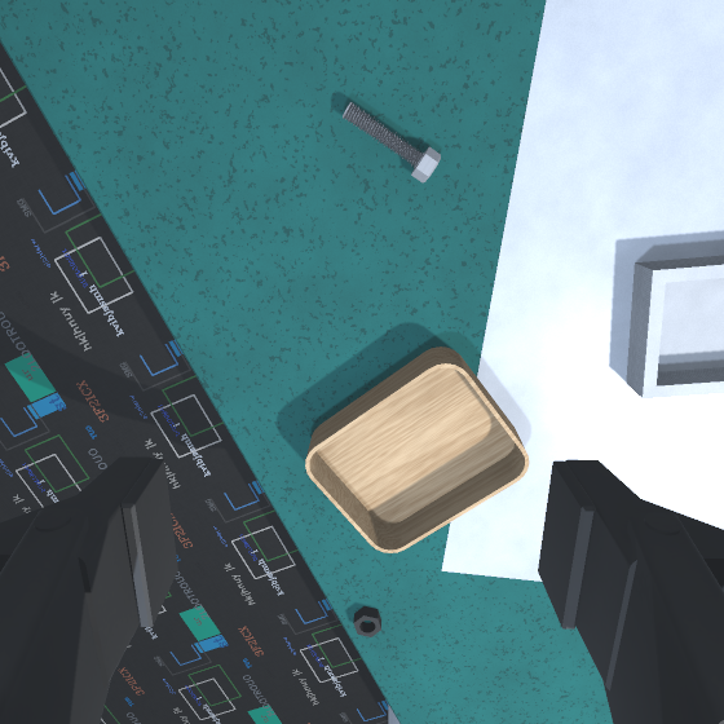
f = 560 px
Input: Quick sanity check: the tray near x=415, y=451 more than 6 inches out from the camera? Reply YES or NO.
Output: YES
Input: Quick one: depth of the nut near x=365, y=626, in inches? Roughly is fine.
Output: Looks like 17 inches.
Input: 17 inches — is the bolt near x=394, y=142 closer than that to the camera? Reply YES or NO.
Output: YES
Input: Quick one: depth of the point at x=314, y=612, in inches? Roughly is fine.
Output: Somewhere near 53 inches.
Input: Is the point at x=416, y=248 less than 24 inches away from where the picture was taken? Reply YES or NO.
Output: YES
